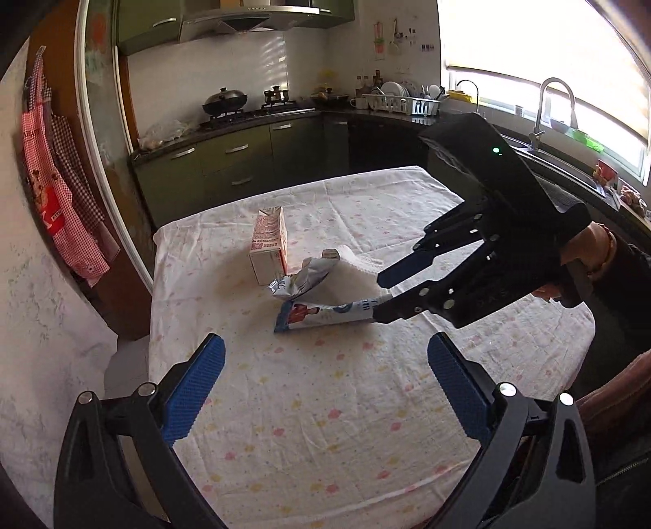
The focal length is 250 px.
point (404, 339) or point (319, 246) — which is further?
point (319, 246)

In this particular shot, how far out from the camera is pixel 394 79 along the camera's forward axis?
4.527 ft

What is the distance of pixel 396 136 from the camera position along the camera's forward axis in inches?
42.42

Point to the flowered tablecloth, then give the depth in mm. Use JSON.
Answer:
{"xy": [326, 407], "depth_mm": 191}

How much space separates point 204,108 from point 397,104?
4.005 ft

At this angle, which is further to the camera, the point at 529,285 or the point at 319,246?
the point at 319,246

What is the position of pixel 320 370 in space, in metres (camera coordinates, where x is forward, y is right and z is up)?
(0.219, -0.002, -0.094)

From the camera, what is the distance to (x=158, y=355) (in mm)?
229

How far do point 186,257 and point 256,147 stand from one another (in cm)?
127.0

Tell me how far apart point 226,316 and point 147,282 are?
0.88 m

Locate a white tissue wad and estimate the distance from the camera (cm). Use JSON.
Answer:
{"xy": [358, 265], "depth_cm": 27.8}

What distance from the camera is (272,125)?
1356 mm

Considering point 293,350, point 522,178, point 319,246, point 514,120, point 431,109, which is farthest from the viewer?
point 431,109

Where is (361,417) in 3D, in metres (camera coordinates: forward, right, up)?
(0.182, 0.032, -0.124)

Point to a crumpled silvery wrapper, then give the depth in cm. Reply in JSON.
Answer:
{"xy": [301, 277], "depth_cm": 25.7}

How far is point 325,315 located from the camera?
24.8 cm

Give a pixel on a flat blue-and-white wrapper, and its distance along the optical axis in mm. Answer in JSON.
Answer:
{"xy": [322, 315], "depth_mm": 249}

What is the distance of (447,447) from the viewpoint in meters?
0.15

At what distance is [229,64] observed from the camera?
131.2 centimetres

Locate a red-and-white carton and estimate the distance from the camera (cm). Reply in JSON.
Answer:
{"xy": [269, 244], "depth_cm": 28.6}

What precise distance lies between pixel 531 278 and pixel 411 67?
1849mm

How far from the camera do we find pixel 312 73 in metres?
1.68
